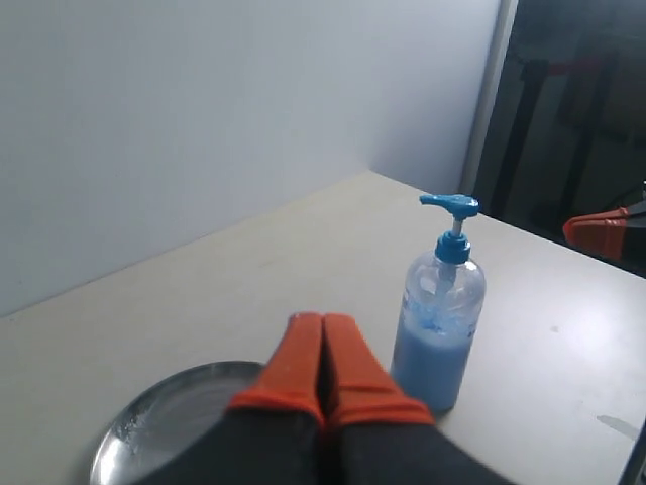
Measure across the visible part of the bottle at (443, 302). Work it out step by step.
Actual size ≈ 8.2 cm
Opposite edges: (404, 295), (480, 309)
Apparent size = sqrt((480 - 404)^2 + (309 - 295)^2) = 77 px
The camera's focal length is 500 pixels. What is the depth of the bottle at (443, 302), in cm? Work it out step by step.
Distance from the camera = focal length * actual size / apparent size = 500 * 8.2 / 77 = 53.2 cm
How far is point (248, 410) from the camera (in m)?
0.076
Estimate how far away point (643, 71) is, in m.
2.191
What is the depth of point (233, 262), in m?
0.836
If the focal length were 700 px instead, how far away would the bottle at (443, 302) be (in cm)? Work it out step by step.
Distance from the camera = focal length * actual size / apparent size = 700 * 8.2 / 77 = 74.5 cm
